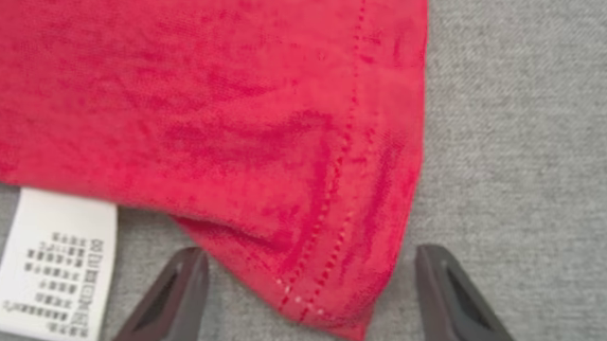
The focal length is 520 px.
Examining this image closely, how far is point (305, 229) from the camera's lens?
0.334 ft

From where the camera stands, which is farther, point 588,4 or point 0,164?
point 588,4

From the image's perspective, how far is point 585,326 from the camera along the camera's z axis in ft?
0.332

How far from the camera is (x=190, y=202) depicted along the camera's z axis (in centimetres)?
10.6

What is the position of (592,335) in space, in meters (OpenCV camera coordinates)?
(0.057, 0.032, 0.101)

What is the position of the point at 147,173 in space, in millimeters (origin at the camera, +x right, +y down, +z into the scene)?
(-32, 1, 109)

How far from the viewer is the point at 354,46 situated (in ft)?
0.378

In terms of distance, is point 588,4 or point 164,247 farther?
point 588,4

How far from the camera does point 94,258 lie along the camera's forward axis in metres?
0.110

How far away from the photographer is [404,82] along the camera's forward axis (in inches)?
4.51

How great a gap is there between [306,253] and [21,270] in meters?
0.063

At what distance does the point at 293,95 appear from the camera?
107 mm

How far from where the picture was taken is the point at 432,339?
0.088m

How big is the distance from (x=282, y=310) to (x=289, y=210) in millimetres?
20

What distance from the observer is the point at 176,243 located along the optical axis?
0.112m

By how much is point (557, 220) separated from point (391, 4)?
6.0 centimetres

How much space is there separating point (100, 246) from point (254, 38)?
2.16 inches

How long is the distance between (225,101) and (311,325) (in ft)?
0.158

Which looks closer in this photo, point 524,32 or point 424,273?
point 424,273

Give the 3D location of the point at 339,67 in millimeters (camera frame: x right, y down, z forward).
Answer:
(8, -21, 112)

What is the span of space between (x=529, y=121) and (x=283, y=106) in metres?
0.056
